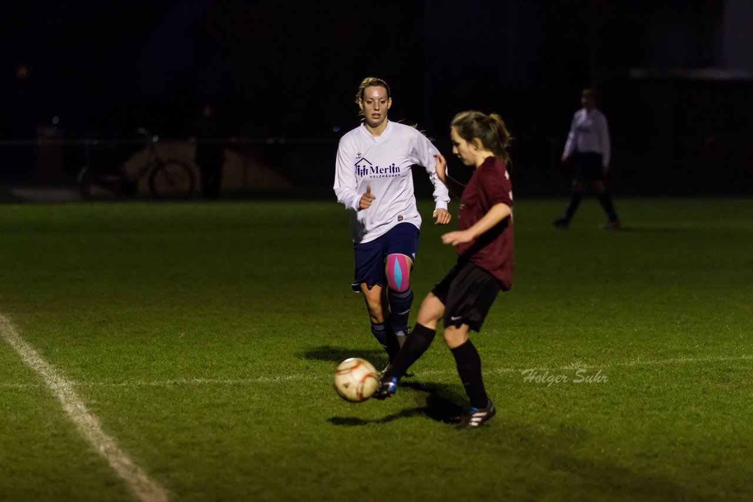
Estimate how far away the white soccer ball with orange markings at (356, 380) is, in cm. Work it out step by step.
Endpoints: (333, 380), (379, 380)
Physical size: about 24.7 cm
Apparent size = 379 - 333 = 46 px
Focal length: about 2330 px
Distance from the camera = focal length * physical size / apparent size = 2330 * 24.7 / 46 = 1251.1 cm
